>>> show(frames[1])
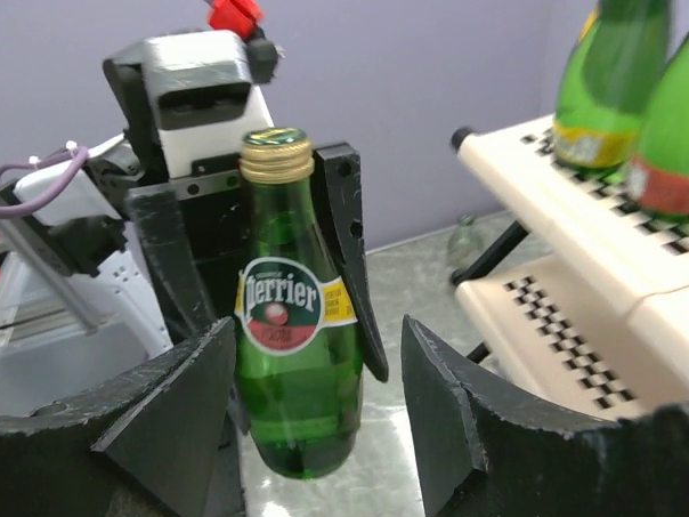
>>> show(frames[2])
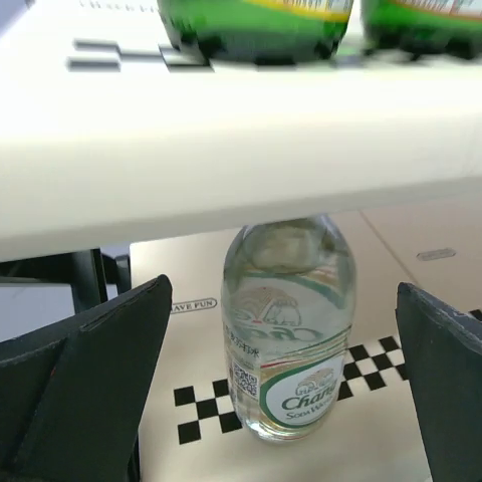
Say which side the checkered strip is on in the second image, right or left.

Right

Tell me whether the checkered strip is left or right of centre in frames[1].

Right

